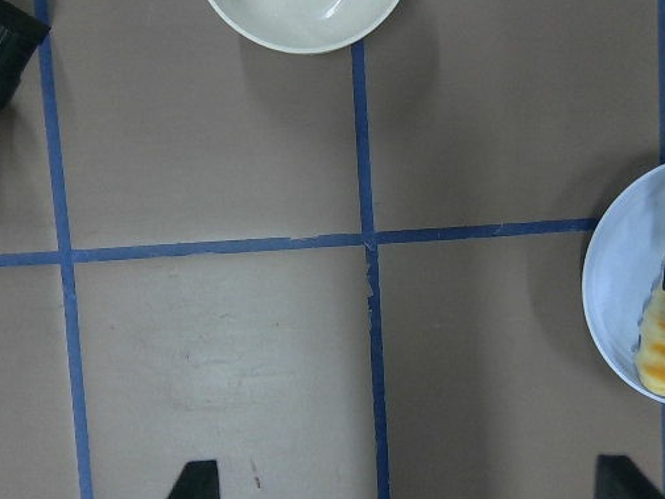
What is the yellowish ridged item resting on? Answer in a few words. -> On a white dish
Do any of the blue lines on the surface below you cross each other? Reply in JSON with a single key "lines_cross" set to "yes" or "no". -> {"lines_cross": "yes"}
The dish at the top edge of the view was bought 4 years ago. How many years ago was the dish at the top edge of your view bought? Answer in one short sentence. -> It was bought 4 years ago.
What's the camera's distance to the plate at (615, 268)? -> 484 millimetres
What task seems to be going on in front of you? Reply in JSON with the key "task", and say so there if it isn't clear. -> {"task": "unclear, possibly moving food or dishes around on a taped surface"}
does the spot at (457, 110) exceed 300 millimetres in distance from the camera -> yes
